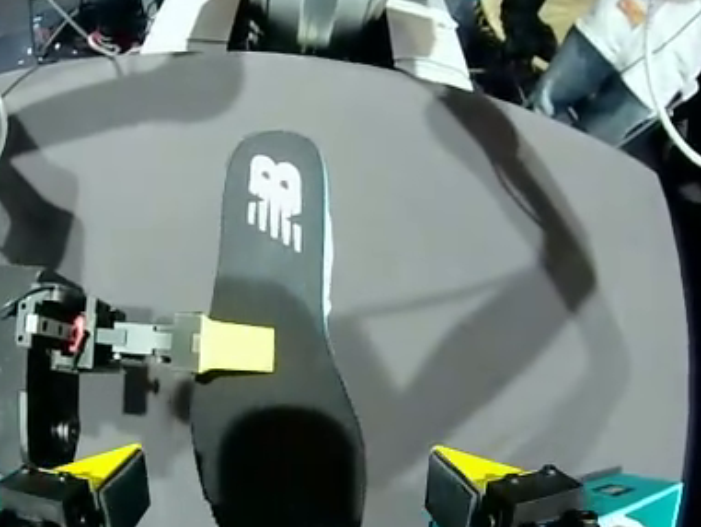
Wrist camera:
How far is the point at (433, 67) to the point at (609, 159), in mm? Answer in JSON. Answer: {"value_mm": 487}
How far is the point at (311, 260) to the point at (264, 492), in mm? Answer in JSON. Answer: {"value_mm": 123}
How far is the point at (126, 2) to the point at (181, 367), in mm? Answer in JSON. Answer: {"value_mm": 1533}
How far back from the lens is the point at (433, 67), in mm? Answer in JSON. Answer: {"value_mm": 903}
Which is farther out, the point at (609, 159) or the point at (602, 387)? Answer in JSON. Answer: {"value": "point at (609, 159)"}
